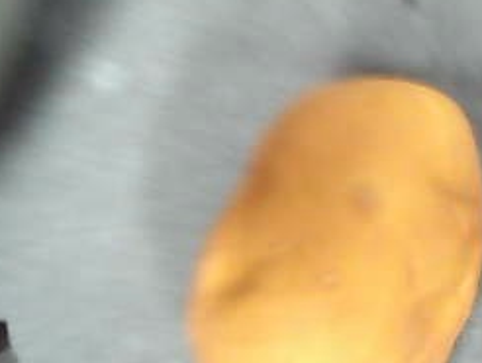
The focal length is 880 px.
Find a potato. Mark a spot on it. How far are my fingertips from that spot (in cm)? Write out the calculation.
Where the fingertips would meet: at (314, 344), depth ≈ 13.4 cm
Potato: at (341, 273), depth ≈ 18.3 cm
Forward = object depth - fingertip depth = 18.3 - 13.4 = 4.9 cm
Right of the fingertips ≈ 0.6 cm
Down from the fingertips ≈ -0.5 cm
Total distance = sqrt(forward^2 + right^2 + down^2) = sqrt(4.9^2 + 0.6^2 + (-0.5)^2) = 5.0 cm
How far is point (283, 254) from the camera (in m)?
0.186
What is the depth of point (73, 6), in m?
0.257
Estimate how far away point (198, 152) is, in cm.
24.6
